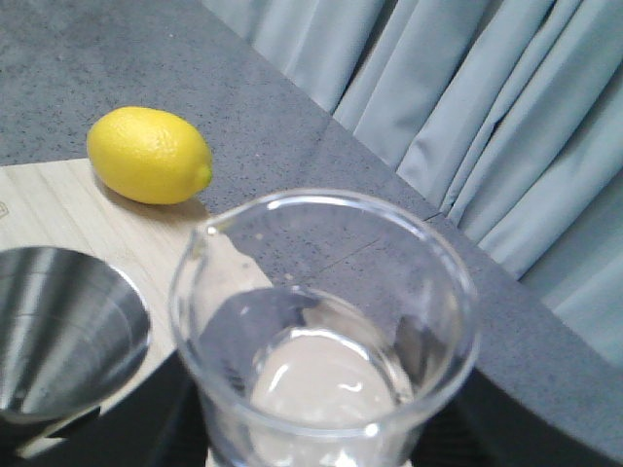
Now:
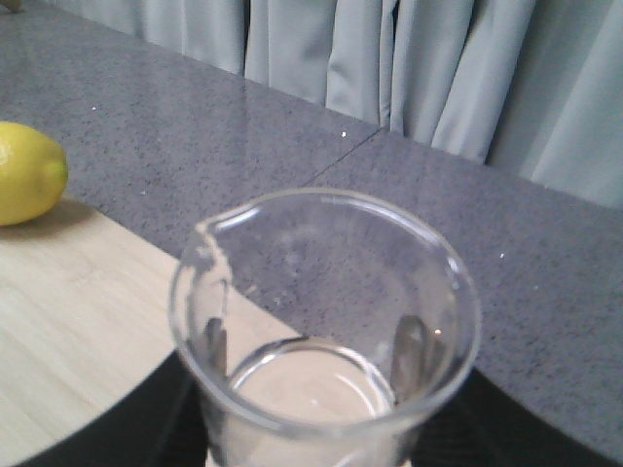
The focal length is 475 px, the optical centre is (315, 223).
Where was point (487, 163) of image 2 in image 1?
[520, 281]
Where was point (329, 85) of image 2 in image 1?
[407, 155]
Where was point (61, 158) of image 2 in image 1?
[209, 164]
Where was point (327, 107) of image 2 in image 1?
[398, 174]
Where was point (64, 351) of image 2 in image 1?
hidden
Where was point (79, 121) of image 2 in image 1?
[193, 111]
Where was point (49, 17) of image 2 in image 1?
out of view
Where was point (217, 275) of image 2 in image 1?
moved
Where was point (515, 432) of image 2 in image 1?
on the gripper
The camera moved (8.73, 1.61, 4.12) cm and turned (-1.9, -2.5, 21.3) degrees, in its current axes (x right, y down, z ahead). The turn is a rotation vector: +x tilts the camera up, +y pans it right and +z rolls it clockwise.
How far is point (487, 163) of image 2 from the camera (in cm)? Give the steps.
Match in image 1: (520, 281)
Lens distortion: small
With the camera's turn undone = (520, 281) rotated by (1.9, 2.5, -21.3) degrees = (549, 183)
Parallax in x = 549 − 487 = 62 px
Pixels from centre = 549 − 315 = 234 px
Depth = (focal length × move right − pixels from centre × move ahead) / parallax = (475 × 8.73 − 234 × 4.12) / 62 = (4146.75 − 964.08) / 62 = 3182.67 / 62 = 51.3 cm
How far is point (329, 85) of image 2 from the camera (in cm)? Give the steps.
Match in image 1: (407, 155)
Lens distortion: small
With the camera's turn undone = (407, 155) rotated by (1.9, 2.5, -21.3) degrees = (394, 105)
Parallax in x = 394 − 329 = 65 px
Pixels from centre = 394 − 315 = 79 px
Depth = (focal length × move right − pixels from centre × move ahead) / parallax = (475 × 8.73 − 79 × 4.12) / 65 = (4146.75 − 325.48) / 65 = 3821.27 / 65 = 58.8 cm
